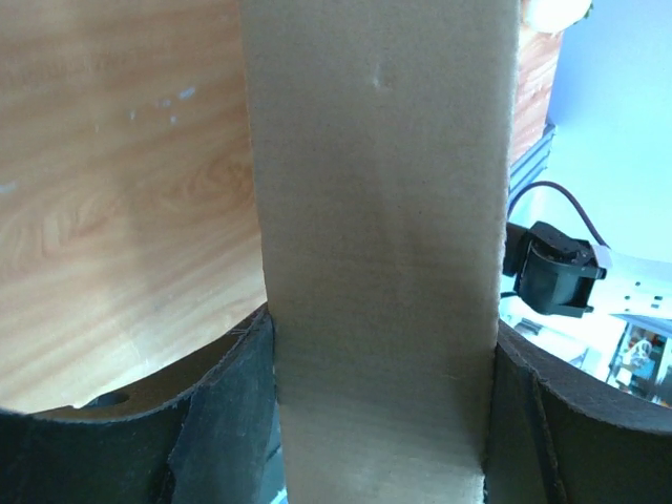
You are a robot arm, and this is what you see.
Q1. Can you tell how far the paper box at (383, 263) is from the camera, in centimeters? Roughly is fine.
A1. 11 cm

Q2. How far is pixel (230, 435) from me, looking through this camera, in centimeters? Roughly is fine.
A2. 10 cm

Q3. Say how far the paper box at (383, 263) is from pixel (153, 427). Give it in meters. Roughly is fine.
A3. 0.06 m

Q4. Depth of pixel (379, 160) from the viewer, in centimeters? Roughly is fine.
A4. 10 cm

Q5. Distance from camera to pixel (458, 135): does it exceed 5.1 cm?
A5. Yes

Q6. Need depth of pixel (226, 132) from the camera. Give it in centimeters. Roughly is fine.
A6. 23 cm

